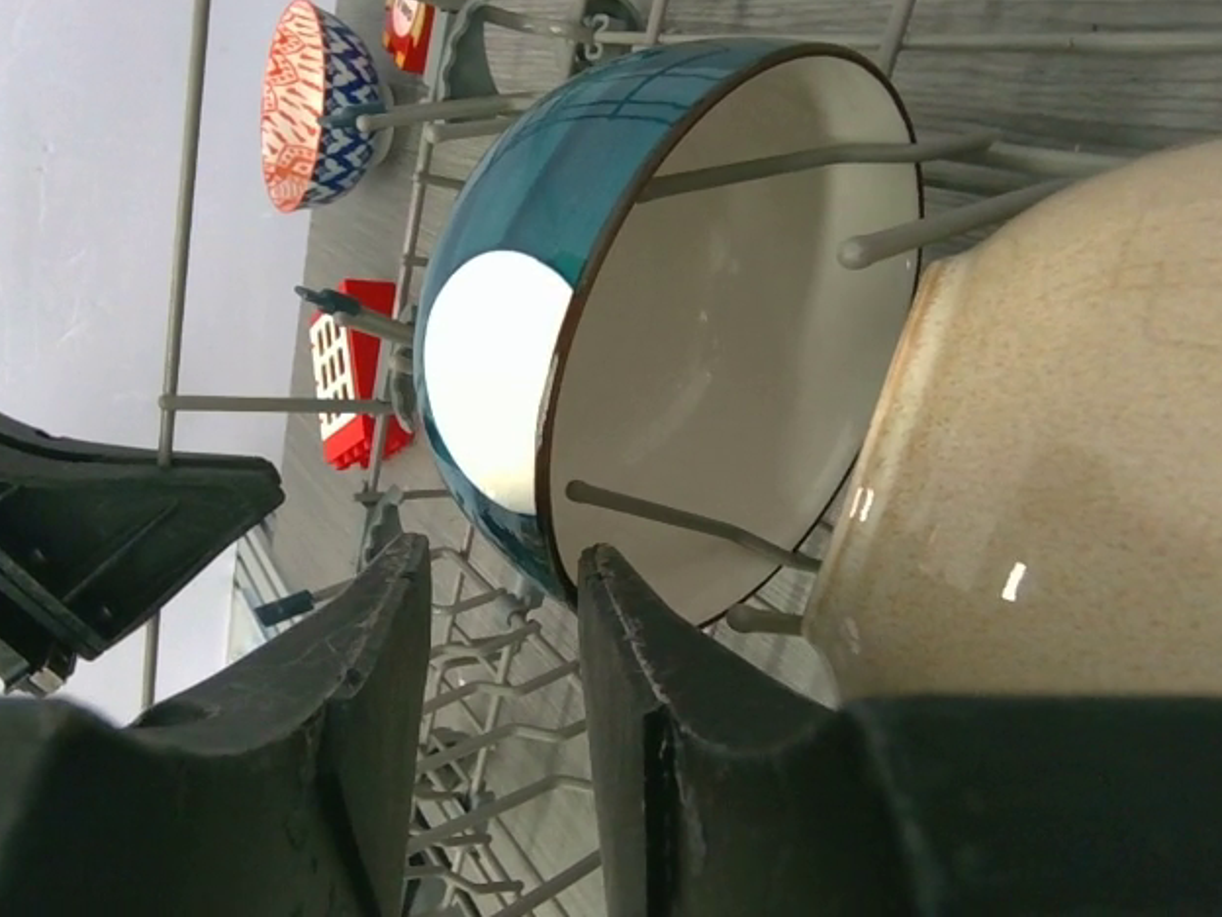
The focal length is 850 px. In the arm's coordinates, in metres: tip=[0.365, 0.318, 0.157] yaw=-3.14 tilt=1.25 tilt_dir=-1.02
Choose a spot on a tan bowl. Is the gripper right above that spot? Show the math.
Tan bowl: pixel (1095, 543)
Spot straight below the gripper: (737, 552)
Error right in the image ≈ 0.090 m
Error up in the image ≈ 0.005 m
Image right, in the arm's axes = (cos(yaw), sin(yaw)) = (cos(-3.14), sin(-3.14)) = (-1.000, -0.002)
Image up, in the arm's axes = (-sin(yaw), cos(yaw)) = (0.002, -1.000)
Move = error right * image right + error up * image up = 0.090 * (-1.000, -0.002) + 0.005 * (0.002, -1.000) = (-0.090, -0.005) m
New position = tip + move = (0.365, 0.318) + (-0.090, -0.005) = (0.275, 0.313) m
Distance to move = sqrt((-0.090)^2 + (-0.005)^2) = 0.090 m
Lined up (within 0.02 m)? 0.090 >= 0.02, so no
